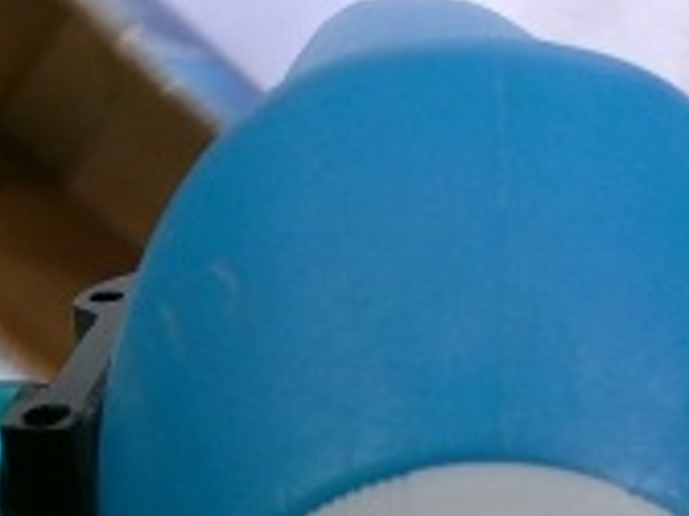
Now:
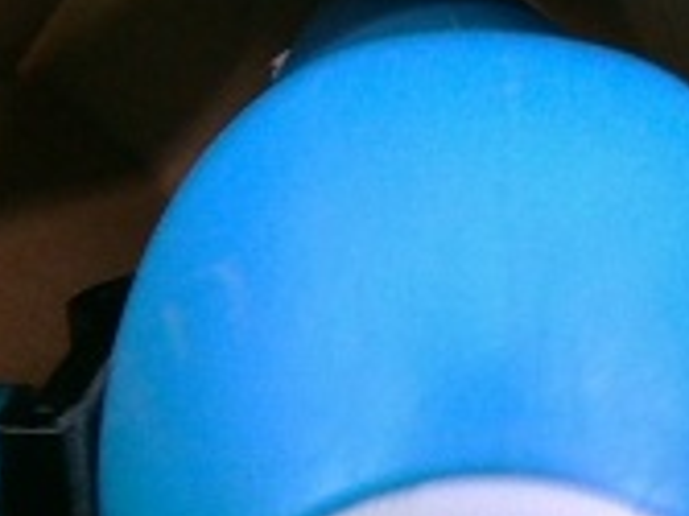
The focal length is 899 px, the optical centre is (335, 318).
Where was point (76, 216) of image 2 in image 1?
[14, 196]
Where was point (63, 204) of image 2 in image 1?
[9, 190]
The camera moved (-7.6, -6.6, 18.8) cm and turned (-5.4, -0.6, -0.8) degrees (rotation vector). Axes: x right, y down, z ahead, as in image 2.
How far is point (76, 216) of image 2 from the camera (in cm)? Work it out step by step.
Same point in image 1: (14, 196)
Lens distortion: small
With the camera's turn undone = (14, 196) rotated by (5.4, 0.6, 0.8) degrees = (21, 104)
Parallax in y = 104 - 216 = -112 px
Pixels from centre = 104 - 318 = -214 px
Depth = (focal length × move down - pixels from centre × move ahead) / parallax = (899 × (-6.6) - (-214) × 18.8) / (-112) = (-5933.4 - (-4023.2)) / (-112) = -1910.2 / (-112) = 17.1 cm
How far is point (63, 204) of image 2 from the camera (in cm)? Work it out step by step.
Same point in image 1: (9, 190)
Lens distortion: small
With the camera's turn undone = (9, 190) rotated by (5.4, 0.6, 0.8) degrees = (16, 98)
Parallax in y = 98 - 204 = -106 px
Pixels from centre = 98 - 318 = -220 px
Depth = (focal length × move down - pixels from centre × move ahead) / parallax = (899 × (-6.6) - (-220) × 18.8) / (-106) = (-5933.4 - (-4136)) / (-106) = -1797.4 / (-106) = 17.0 cm
